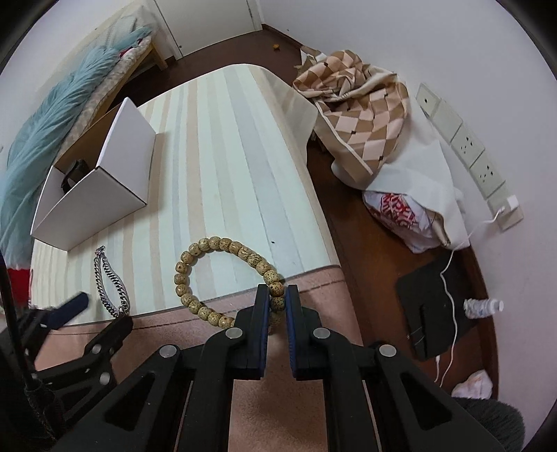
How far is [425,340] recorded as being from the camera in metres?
0.428

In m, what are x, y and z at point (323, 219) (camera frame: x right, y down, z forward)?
(0.035, -0.013, 0.158)

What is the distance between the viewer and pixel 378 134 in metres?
0.451

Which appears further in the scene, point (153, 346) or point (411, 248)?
point (411, 248)

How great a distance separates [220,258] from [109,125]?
0.232 metres

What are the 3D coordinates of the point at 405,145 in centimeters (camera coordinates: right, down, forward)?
(35.5, -25.1, 47.7)

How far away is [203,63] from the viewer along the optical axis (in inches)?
49.08

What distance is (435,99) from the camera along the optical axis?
1.209ft

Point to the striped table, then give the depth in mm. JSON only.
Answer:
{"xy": [226, 156], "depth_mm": 185}

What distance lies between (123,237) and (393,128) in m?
0.575

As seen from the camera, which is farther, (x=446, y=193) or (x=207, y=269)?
(x=446, y=193)

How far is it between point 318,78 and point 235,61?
3.692 feet

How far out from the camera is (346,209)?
613 millimetres

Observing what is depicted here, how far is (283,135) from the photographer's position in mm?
185

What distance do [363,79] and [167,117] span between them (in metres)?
0.618

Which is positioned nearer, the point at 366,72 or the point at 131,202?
the point at 131,202

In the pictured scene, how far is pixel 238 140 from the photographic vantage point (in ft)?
0.624

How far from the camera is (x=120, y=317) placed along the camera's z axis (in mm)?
128
